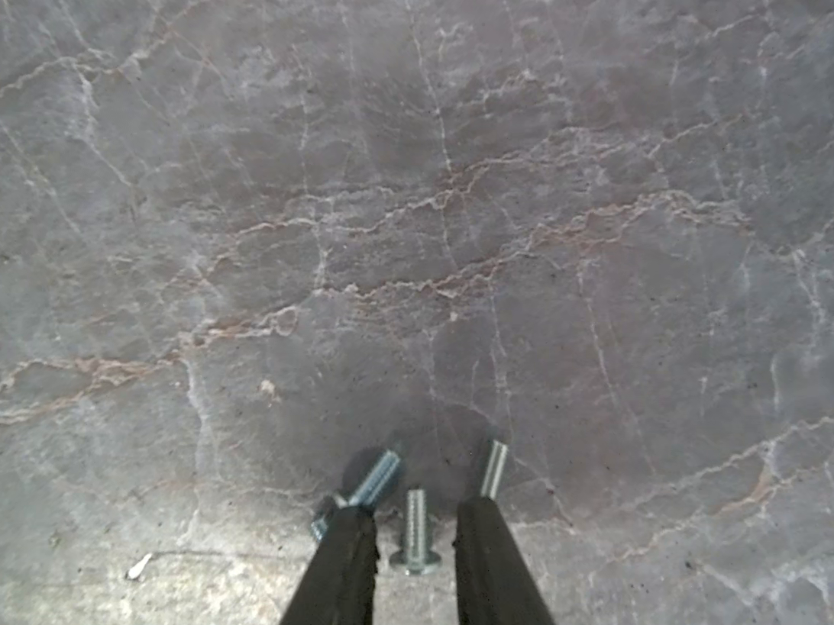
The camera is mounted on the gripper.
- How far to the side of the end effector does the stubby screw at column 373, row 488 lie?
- Left 0.010 m.
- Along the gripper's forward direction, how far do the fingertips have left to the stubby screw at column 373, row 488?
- 0.021 m.
